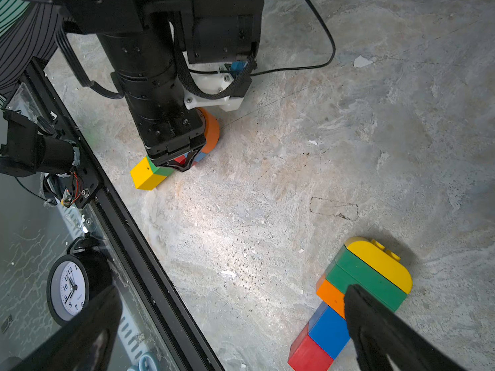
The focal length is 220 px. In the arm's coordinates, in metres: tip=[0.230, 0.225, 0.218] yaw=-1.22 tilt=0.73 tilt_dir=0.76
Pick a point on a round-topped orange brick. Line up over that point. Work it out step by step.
Round-topped orange brick: at (212, 131)
Going straight down, the gripper lands at: (285, 245)
Gap right in the image ≈ -0.092 m
Gap up in the image ≈ 0.145 m
Image right, in the arm's axes = (cos(yaw), sin(yaw)) = (cos(-1.22), sin(-1.22)) = (0.344, -0.939)
Image up, in the arm's axes = (-sin(yaw), cos(yaw)) = (0.939, 0.344)
Move = gap right × image right + gap up × image up = -0.092 × (0.344, -0.939) + 0.145 × (0.939, 0.344) = (0.105, 0.136) m
Target = tip + move = (0.230, 0.225) + (0.105, 0.136) = (0.335, 0.361) m
Distance to move = √(0.105² + 0.136²) = 0.172 m
Lined up already (within 0.02 m)? 0.172 ≥ 0.02, so no
